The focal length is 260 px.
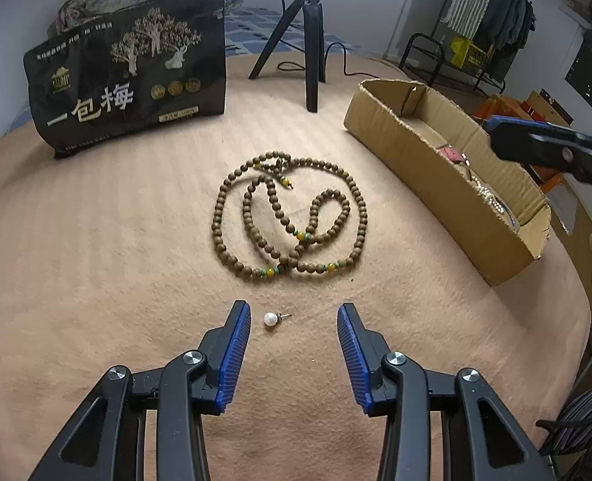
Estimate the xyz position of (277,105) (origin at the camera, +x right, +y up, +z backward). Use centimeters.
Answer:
(-2.3, 17.3, -30.0)

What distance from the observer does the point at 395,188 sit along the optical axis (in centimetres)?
24.4

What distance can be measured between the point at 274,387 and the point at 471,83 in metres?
3.35

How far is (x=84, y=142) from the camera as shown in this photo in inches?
8.07

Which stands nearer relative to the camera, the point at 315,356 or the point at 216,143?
the point at 315,356

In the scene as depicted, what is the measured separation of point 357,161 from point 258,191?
113 millimetres

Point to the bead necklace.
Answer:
(291, 217)

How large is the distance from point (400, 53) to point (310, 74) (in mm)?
2128

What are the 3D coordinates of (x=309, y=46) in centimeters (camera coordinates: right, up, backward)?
(1.8, 24.6, -26.1)

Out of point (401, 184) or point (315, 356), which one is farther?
point (401, 184)

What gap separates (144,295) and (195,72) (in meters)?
0.22

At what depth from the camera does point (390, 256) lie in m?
0.20

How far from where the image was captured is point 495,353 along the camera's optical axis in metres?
0.16

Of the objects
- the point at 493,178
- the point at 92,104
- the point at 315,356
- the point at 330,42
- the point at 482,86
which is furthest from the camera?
the point at 482,86

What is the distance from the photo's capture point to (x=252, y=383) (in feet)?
0.44

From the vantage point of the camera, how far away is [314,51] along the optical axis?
0.873ft

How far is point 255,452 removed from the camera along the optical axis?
11.1 centimetres

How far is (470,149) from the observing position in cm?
29.4
